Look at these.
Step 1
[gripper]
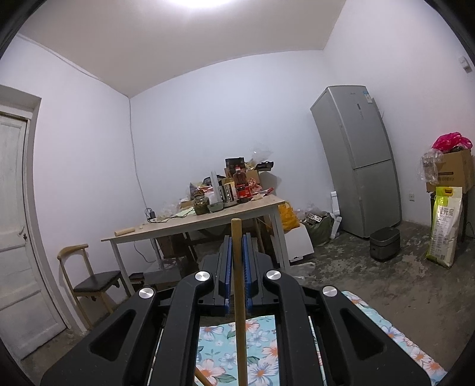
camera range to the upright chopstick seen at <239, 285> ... 0.10 m.
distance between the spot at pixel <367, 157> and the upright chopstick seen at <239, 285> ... 1.92 m.
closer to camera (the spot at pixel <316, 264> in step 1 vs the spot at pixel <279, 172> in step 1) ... The spot at pixel <316, 264> in step 1.
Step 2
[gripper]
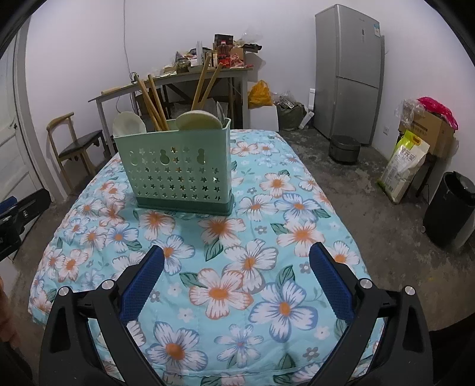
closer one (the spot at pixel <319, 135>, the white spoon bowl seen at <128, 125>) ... The white spoon bowl seen at <128, 125>.
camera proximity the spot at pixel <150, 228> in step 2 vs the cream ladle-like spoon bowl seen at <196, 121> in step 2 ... The cream ladle-like spoon bowl seen at <196, 121> in step 2.
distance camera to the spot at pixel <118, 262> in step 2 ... 0.21 m.
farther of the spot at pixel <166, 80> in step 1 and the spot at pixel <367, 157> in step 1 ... The spot at pixel <166, 80> in step 1.
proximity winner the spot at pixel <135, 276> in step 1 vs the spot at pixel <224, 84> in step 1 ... The spot at pixel <135, 276> in step 1.
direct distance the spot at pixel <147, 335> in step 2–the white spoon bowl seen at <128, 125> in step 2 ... 0.32 m.
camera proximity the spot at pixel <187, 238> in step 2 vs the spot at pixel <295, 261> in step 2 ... The spot at pixel <295, 261> in step 2.
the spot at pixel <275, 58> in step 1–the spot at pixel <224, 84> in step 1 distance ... 0.88 m.
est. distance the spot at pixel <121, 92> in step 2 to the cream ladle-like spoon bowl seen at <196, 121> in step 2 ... 1.21 m.
